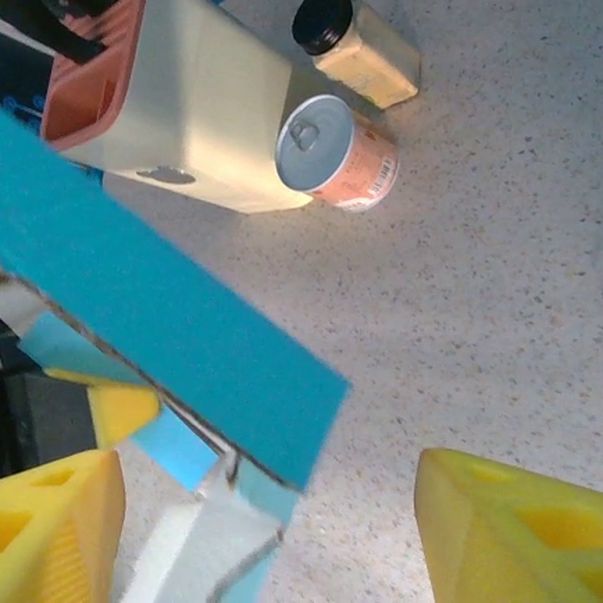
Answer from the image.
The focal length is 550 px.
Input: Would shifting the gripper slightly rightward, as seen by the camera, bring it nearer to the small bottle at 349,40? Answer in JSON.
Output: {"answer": "yes"}
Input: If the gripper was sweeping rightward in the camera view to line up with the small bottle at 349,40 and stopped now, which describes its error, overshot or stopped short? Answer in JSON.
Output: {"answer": "stopped short"}
